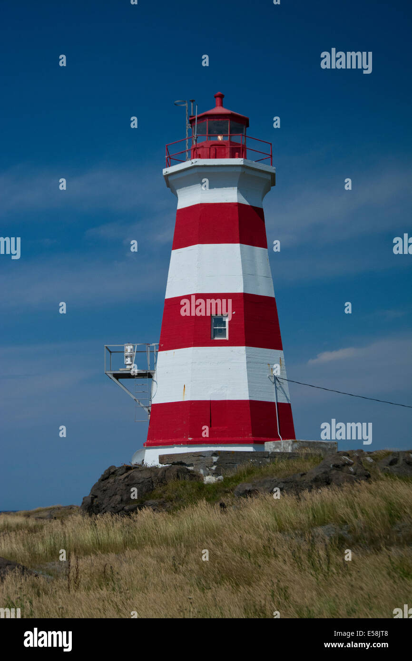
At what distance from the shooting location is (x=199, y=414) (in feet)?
62.7

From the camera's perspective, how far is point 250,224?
20688 millimetres

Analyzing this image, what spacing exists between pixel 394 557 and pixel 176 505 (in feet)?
27.8

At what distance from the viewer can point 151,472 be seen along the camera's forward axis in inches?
698

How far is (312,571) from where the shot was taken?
8562mm

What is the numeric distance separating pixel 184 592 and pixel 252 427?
33.9ft

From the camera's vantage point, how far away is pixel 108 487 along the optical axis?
58.8 feet

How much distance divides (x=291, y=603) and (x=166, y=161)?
1604 cm

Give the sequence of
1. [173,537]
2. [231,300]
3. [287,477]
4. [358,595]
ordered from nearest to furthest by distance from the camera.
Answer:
[358,595] → [173,537] → [287,477] → [231,300]

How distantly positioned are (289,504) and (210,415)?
715 centimetres

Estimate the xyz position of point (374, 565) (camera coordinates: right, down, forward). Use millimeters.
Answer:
(2031, 2833, 8328)

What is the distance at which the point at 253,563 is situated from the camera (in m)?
9.50

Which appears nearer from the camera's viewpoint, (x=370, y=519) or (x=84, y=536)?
(x=370, y=519)

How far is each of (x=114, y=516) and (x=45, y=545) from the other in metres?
2.22

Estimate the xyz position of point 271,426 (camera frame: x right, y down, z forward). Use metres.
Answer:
(1.84, 2.70, 19.48)

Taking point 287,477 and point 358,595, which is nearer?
point 358,595

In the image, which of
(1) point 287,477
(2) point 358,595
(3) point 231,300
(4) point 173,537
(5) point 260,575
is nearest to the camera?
(2) point 358,595

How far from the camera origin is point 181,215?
21.2m

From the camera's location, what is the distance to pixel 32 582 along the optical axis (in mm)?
10367

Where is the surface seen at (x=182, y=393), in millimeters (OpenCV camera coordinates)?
(-648, 1756, 19406)

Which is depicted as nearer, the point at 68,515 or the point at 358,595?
the point at 358,595

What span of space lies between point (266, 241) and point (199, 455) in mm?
6958

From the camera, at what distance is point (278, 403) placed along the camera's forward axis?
19844 millimetres
